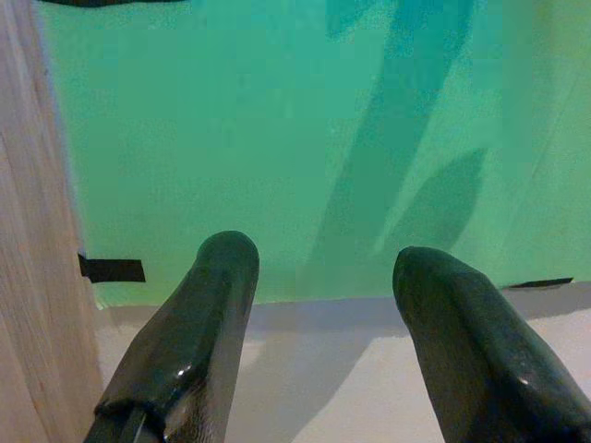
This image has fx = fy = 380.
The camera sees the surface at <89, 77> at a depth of 181 mm.
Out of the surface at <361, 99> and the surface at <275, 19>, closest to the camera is the surface at <275, 19>.
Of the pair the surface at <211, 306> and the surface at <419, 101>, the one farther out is the surface at <419, 101>.
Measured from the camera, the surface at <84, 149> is 199 mm away.
